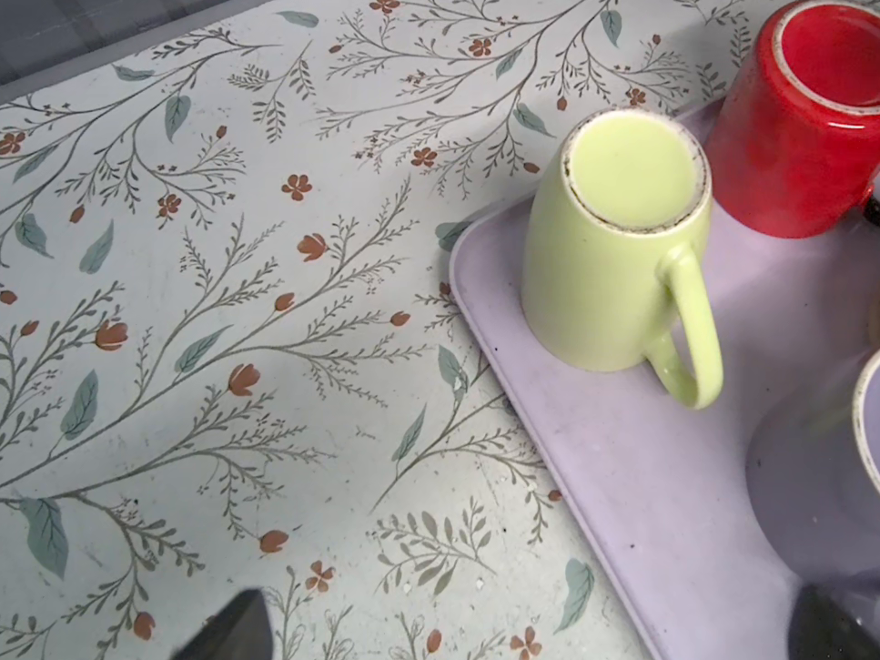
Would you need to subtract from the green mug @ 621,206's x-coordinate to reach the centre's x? Yes.
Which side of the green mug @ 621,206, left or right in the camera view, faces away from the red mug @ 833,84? Left.
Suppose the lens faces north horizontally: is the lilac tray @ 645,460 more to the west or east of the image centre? East.
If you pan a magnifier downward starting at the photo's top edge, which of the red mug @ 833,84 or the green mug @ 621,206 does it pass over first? The red mug.
